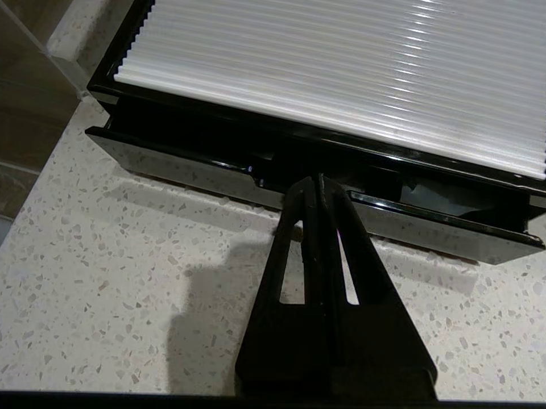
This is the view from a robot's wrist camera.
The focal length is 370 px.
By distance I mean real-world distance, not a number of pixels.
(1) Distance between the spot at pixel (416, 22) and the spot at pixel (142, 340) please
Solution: 8.4 in
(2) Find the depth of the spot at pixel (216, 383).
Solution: 7.5 in
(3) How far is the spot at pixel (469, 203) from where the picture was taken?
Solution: 6.6 in
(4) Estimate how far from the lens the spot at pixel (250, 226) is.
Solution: 8.5 in
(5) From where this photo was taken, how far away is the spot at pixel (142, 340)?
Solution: 7.8 in
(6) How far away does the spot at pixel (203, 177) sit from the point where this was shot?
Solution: 7.5 in
